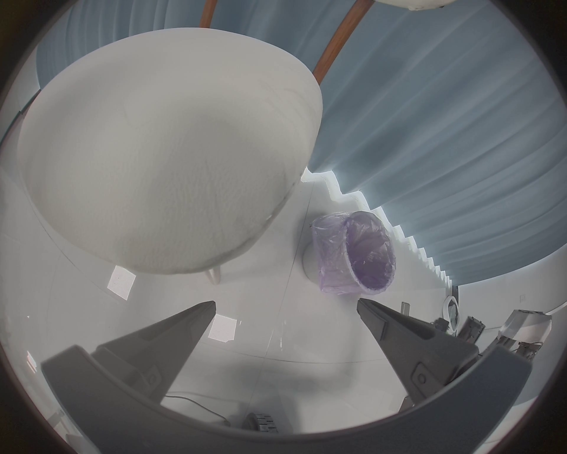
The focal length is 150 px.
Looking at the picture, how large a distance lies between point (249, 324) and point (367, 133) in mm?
839

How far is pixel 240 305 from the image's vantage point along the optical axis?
48.0 cm

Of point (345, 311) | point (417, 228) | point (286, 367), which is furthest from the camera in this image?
point (417, 228)

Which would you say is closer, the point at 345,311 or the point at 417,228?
the point at 345,311

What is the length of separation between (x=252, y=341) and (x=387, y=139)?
951mm

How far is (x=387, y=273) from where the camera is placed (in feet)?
1.364

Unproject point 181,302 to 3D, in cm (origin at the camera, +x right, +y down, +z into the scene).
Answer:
(-33.6, 24.4, 41.6)

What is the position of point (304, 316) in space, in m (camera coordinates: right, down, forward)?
(0.078, 0.337, 0.531)

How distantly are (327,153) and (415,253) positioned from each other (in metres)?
0.987

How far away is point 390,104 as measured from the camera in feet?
1.221

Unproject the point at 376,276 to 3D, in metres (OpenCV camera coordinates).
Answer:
(0.289, 0.151, 0.417)

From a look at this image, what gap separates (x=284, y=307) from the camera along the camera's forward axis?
52.1 cm

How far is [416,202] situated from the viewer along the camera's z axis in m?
0.698

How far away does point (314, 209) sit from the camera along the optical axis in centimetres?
67.8

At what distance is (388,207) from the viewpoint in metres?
0.771

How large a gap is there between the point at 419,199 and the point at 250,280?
3.161 ft

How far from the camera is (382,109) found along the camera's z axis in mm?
399

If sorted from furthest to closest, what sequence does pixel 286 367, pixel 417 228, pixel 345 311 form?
pixel 417 228 → pixel 345 311 → pixel 286 367

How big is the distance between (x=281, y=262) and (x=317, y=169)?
0.478 m

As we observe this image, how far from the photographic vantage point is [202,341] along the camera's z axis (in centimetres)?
39.3

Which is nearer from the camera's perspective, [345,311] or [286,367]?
[286,367]

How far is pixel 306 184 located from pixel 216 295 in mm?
599

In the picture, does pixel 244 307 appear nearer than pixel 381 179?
Yes
